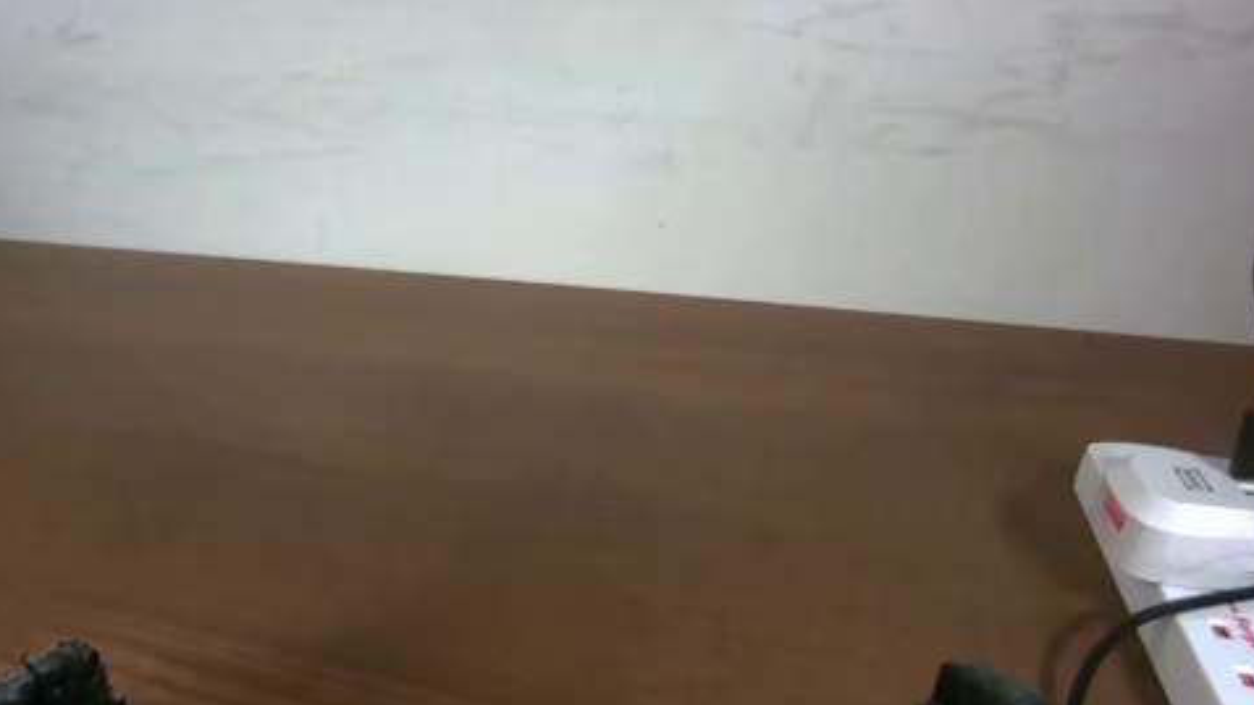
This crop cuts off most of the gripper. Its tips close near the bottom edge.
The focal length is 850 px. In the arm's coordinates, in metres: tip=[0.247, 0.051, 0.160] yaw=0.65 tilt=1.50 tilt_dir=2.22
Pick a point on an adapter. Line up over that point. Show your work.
Adapter: at (1210, 501)
Where the gripper would land: below the image
Gap right in the image ≈ 0.244 m
Gap up in the image ≈ 0.182 m
Image right, in the arm's axes = (cos(yaw), sin(yaw)) = (cos(0.65), sin(0.65)) = (0.796, 0.605)
Image up, in the arm's axes = (-sin(yaw), cos(yaw)) = (-0.605, 0.796)
Move = gap right × image right + gap up × image up = 0.244 × (0.796, 0.605) + 0.182 × (-0.605, 0.796) = (0.084, 0.292) m
New position = tip + move = (0.247, 0.051) + (0.084, 0.292) = (0.331, 0.343) m
Length of the move = √(0.084² + 0.292²) = 0.304 m
Lined up already (within 0.02 m)? 0.304 ≥ 0.02, so no
